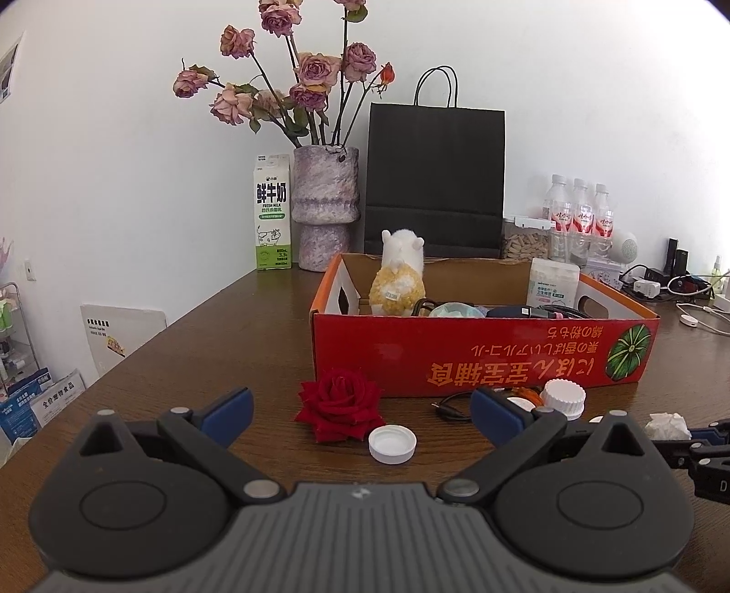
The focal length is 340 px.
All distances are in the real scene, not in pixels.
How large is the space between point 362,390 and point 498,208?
48.2 cm

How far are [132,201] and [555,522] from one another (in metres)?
1.02

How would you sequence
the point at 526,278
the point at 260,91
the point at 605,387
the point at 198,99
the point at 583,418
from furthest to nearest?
the point at 198,99 > the point at 260,91 > the point at 526,278 > the point at 605,387 > the point at 583,418

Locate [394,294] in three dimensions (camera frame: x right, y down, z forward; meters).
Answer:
(0.030, -0.010, 0.319)

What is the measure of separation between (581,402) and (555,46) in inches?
31.14

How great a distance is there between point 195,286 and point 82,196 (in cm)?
53.4

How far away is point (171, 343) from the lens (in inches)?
13.47

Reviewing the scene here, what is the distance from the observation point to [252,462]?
18.9cm

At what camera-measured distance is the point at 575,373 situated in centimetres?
25.1

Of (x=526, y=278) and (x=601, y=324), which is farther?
(x=526, y=278)

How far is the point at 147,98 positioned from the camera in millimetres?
651

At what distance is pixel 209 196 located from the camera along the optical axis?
0.73 m

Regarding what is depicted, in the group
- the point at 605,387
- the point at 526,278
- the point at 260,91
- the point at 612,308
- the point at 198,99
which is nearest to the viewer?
the point at 605,387

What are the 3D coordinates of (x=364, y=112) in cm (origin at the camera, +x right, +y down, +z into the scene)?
(0.4, -39.7, 62.5)

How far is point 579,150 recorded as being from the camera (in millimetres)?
600

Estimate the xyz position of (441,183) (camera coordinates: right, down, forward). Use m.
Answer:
(0.142, -0.218, 0.570)

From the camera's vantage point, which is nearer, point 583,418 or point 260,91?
point 583,418

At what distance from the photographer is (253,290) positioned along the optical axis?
1.749ft

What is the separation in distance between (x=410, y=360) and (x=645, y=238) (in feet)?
2.69

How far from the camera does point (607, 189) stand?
1.978ft

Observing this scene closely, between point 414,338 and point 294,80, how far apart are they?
0.67 metres

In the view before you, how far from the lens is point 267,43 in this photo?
0.59 m
